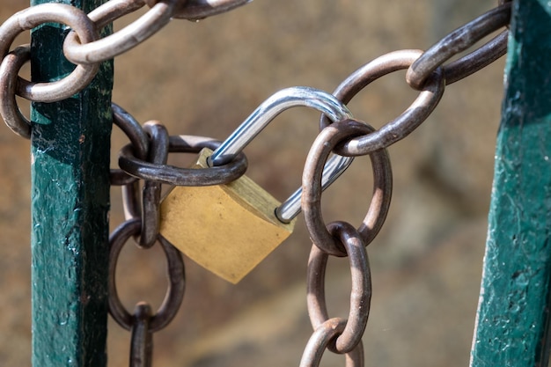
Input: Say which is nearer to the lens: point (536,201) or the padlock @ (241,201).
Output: Point (536,201)
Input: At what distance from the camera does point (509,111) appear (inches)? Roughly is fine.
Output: 11in
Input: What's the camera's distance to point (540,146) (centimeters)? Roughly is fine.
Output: 28cm
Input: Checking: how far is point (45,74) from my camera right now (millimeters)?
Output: 308mm
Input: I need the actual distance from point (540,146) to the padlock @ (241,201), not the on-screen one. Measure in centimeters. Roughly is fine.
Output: 10cm
